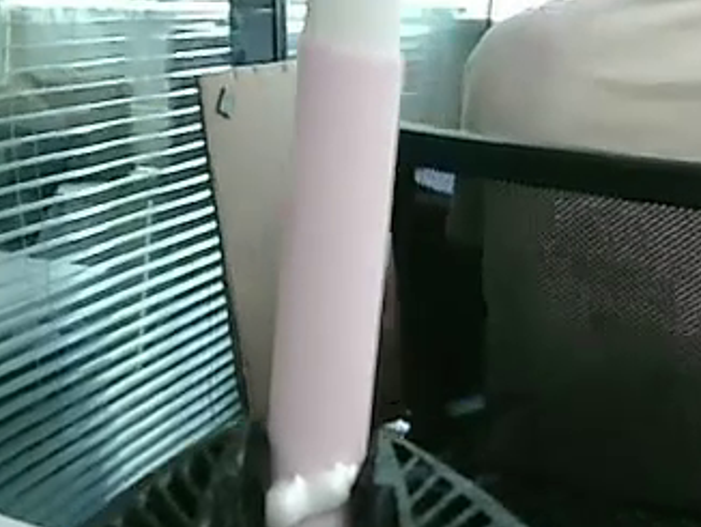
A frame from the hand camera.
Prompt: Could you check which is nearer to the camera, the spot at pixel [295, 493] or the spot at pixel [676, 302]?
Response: The spot at pixel [295, 493] is nearer the lens.

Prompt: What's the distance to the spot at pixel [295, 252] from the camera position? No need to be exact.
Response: The camera is 5 inches from the spot at pixel [295, 252].

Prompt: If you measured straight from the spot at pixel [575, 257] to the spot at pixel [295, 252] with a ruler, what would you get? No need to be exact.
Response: The distance is about 23 inches.

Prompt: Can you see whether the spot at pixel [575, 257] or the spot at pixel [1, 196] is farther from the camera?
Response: The spot at pixel [1, 196] lies farther out.

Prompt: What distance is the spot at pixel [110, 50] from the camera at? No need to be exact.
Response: Roughly 39 inches from the viewpoint.

